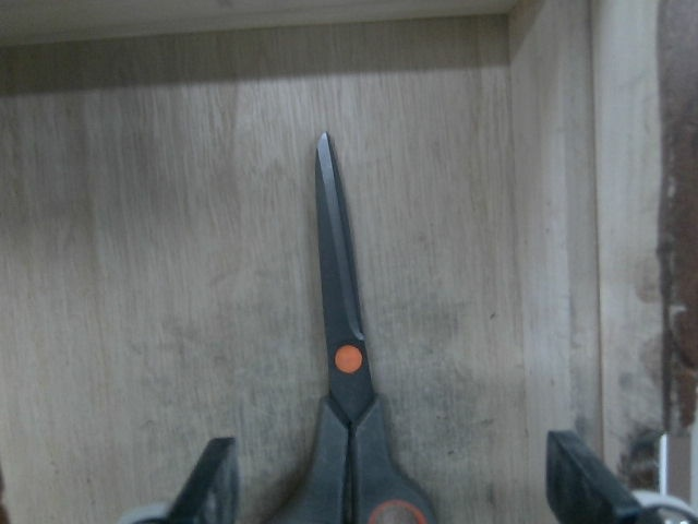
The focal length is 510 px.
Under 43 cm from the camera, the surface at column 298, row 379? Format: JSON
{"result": true}
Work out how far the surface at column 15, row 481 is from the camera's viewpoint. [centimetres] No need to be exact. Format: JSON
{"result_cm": 19}
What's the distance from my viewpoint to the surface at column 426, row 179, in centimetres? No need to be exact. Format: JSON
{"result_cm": 18}
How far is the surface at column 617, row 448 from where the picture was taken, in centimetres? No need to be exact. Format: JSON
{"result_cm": 15}
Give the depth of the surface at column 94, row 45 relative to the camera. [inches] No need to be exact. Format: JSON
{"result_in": 7}
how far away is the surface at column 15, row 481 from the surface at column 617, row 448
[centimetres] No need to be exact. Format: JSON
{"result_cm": 21}
